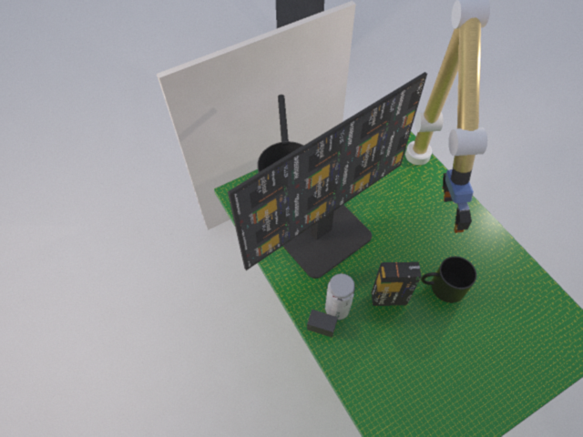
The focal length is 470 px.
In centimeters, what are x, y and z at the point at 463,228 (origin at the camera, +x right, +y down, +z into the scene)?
(40.2, 2.2, 110.5)

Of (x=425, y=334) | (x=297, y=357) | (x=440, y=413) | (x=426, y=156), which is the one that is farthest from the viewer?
(x=297, y=357)

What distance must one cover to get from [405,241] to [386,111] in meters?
0.426

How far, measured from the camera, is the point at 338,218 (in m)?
1.338

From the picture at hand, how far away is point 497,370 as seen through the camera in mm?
1118

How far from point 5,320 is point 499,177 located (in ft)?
7.153

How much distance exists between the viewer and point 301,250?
1.284 m

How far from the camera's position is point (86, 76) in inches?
101.35

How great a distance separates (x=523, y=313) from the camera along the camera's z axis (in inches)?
46.89

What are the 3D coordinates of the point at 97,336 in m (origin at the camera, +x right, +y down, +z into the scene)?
(-0.741, 0.450, 1.800)

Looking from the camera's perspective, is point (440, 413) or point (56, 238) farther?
point (56, 238)

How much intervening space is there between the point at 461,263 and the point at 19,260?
69.05 inches

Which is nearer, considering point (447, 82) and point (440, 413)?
point (440, 413)

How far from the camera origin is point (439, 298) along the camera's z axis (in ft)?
3.974

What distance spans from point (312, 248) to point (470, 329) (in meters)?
0.446

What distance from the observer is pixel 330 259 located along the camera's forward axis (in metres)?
1.269

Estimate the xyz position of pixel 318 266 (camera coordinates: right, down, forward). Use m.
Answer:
(0.072, 0.127, 1.258)

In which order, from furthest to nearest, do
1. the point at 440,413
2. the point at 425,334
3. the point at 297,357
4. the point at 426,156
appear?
1. the point at 297,357
2. the point at 426,156
3. the point at 425,334
4. the point at 440,413

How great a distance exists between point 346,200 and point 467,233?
1.227 ft

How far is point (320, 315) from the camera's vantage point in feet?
3.777

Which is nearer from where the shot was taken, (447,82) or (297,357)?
(447,82)

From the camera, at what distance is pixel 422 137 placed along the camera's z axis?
1365mm

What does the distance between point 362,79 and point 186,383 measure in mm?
1751
